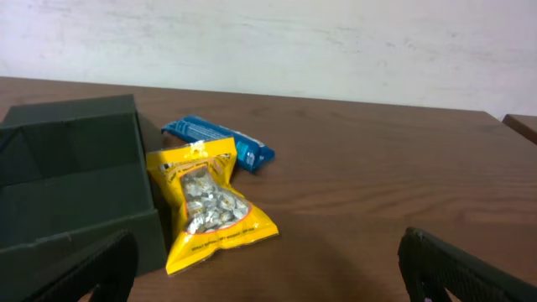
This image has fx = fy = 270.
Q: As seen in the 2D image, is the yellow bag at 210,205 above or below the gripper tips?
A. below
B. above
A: B. above
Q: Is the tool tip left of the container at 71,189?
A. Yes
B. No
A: B. No
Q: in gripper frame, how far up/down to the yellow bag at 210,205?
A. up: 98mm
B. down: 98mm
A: B. down: 98mm
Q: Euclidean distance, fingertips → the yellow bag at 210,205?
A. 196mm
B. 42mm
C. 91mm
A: A. 196mm
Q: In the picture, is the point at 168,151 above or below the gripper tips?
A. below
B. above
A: B. above
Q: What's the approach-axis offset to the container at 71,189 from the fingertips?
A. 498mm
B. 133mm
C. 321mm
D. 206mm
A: D. 206mm
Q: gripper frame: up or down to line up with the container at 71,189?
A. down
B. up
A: A. down
